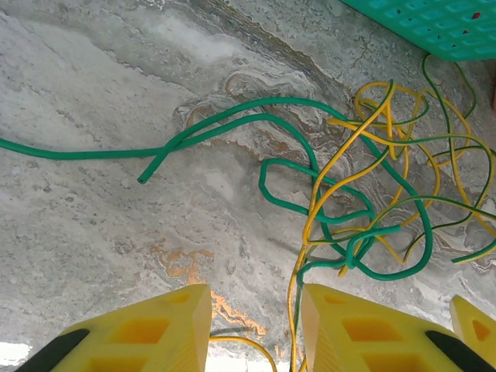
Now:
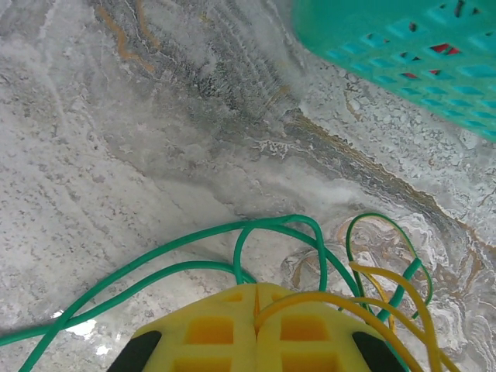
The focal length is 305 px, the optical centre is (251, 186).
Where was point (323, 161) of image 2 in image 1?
[202, 16]
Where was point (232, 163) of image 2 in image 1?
[108, 11]
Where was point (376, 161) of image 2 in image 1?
[253, 20]
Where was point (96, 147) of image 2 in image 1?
out of view
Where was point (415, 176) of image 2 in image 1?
[292, 36]
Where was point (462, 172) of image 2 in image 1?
[332, 36]
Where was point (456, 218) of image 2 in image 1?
[333, 77]
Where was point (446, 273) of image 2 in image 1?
[332, 128]
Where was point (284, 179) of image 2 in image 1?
[164, 30]
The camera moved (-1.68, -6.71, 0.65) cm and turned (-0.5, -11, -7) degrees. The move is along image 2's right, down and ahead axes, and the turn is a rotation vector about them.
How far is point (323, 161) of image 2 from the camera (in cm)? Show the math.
Same point in image 1: (202, 16)
Lens distortion: small
Corrected for the turn = (202, 16) rotated by (0.5, 11, 7) degrees = (282, 12)
Disparity in y = 12 − 161 = -149 px
Pixels from centre = 12 − 186 = -174 px
Depth = (focal length × move down − pixels from centre × move ahead) ÷ disparity = (305 × (-6.71) − (-174) × 0.65) ÷ (-149) = (-2046.55 − (-113.1)) ÷ (-149) = -1933.45 ÷ (-149) = 13.0 cm
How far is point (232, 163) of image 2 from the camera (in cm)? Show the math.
Same point in image 1: (108, 11)
Lens distortion: small
Corrected for the turn = (108, 11) rotated by (0.5, 11, 7) degrees = (194, 6)
Disparity in y = 6 − 163 = -157 px
Pixels from centre = 6 − 186 = -180 px
Depth = (focal length × move down − pixels from centre × move ahead) ÷ disparity = (305 × (-6.71) − (-180) × 0.65) ÷ (-157) = (-2046.55 − (-117)) ÷ (-157) = -1929.55 ÷ (-157) = 12.3 cm
